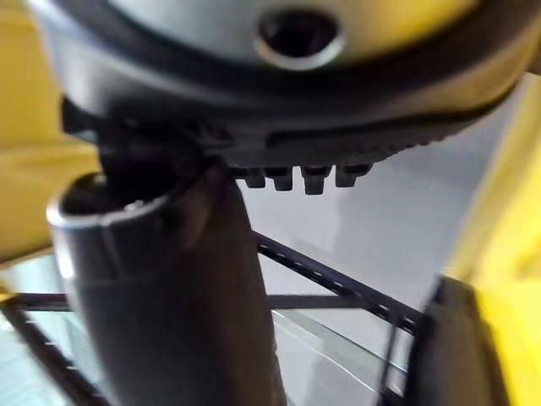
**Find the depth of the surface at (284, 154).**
0.074 meters from the camera.

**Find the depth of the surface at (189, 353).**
0.064 meters from the camera.

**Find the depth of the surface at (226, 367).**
0.071 meters from the camera.

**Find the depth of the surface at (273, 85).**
0.048 meters from the camera.

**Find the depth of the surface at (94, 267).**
0.053 meters from the camera.

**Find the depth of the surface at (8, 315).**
0.498 meters from the camera.

